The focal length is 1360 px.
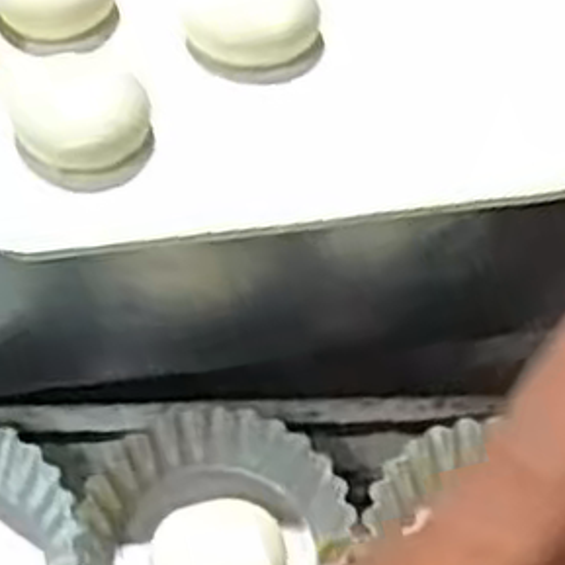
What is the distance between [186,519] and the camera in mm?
505

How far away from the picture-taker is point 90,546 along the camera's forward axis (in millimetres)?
489

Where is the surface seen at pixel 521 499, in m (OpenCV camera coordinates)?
(0.056, 0.051, 0.321)

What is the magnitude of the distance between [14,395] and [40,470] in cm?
4.6

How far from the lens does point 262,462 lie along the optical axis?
530 millimetres

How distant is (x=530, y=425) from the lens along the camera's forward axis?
33.0 centimetres

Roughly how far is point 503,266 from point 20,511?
0.215 m

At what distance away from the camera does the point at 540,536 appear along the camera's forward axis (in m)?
0.315

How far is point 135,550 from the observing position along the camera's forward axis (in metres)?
0.508

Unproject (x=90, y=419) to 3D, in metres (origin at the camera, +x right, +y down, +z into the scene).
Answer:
(-0.077, 0.055, 0.542)

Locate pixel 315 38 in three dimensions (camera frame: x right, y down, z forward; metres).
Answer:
(0.012, -0.092, 0.517)

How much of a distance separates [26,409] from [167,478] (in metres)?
0.065

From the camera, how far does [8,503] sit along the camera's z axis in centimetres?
52.1

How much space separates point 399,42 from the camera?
575 mm

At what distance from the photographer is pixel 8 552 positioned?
0.516 m
